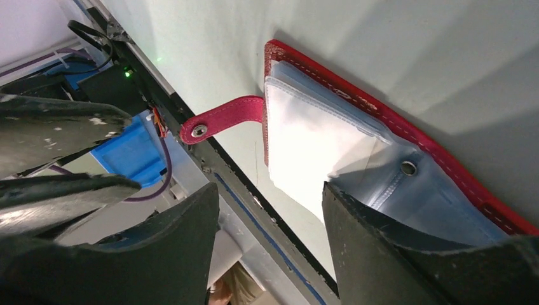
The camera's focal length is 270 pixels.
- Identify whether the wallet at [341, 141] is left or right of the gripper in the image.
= right
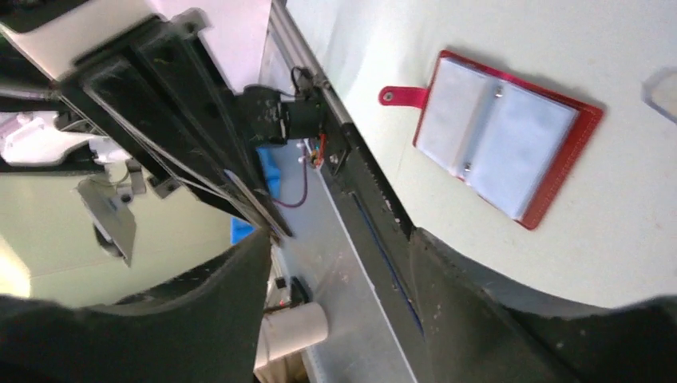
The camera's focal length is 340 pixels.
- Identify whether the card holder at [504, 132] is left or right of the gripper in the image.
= right
